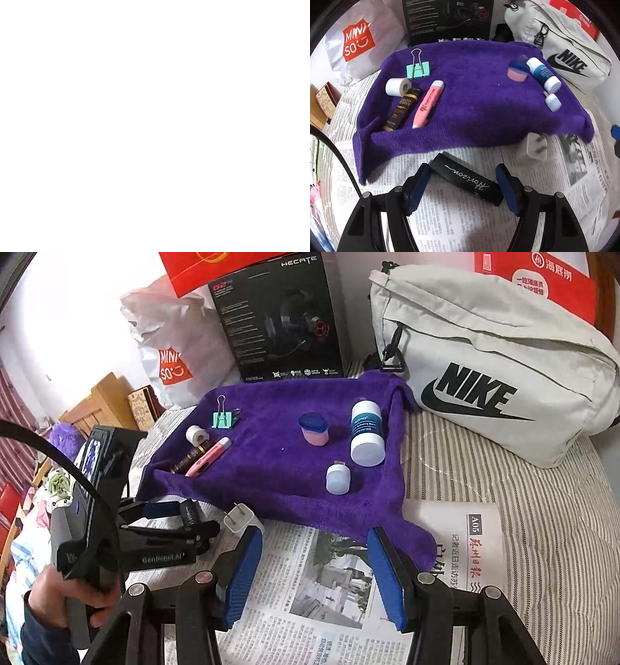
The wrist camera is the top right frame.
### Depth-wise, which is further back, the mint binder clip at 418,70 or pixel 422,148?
the mint binder clip at 418,70

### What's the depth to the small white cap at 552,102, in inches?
5.5 in

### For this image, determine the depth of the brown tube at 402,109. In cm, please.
13.7 cm

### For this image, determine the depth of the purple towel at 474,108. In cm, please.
14.9 cm

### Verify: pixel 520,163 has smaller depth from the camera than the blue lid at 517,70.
yes

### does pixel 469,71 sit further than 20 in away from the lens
no

